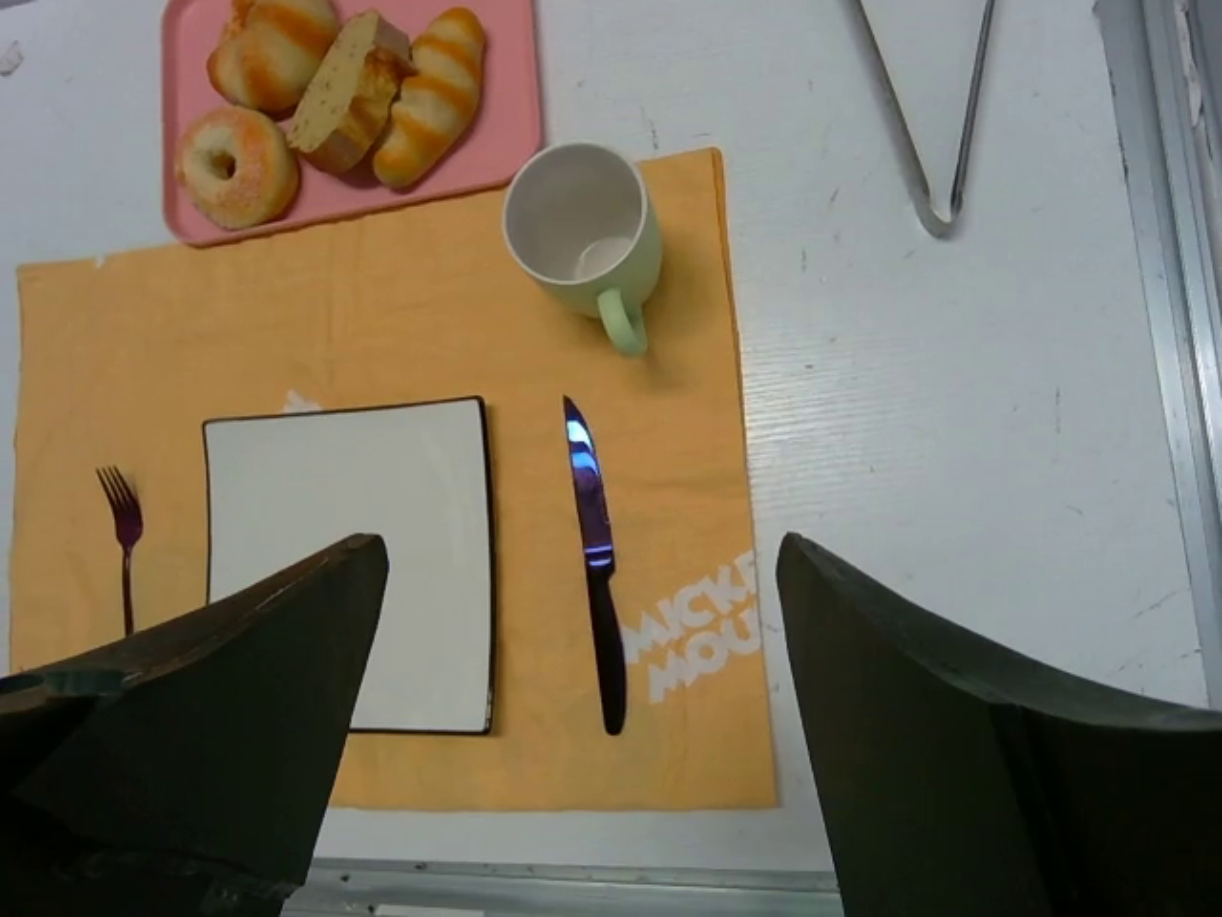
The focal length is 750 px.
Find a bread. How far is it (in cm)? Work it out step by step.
Location: (440, 100)
Opposite edges: (401, 88), (473, 114)
Apparent span = sqrt((473 - 401)**2 + (114 - 88)**2) = 77 px
Physical span ~ 5.0 cm
Depth = focal length * physical span / apparent span = 750 * 5.0 / 77 = 48.7 cm
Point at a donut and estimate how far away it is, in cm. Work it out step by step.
Location: (235, 167)
Opposite edges: (208, 112), (263, 222)
Apparent span = sqrt((263 - 208)**2 + (222 - 112)**2) = 123 px
Physical span ~ 9.0 cm
Depth = focal length * physical span / apparent span = 750 * 9.0 / 123 = 54.9 cm
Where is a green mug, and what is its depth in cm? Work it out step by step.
Location: (579, 220)
Opposite edges: (522, 171), (656, 281)
Apparent span = sqrt((656 - 522)**2 + (281 - 171)**2) = 173 px
Physical span ~ 9.8 cm
Depth = focal length * physical span / apparent span = 750 * 9.8 / 173 = 42.5 cm
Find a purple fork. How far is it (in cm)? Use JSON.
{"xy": [125, 507], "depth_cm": 56.1}
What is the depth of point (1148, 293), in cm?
42.5
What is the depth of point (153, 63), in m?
0.605
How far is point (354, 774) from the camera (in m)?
0.496
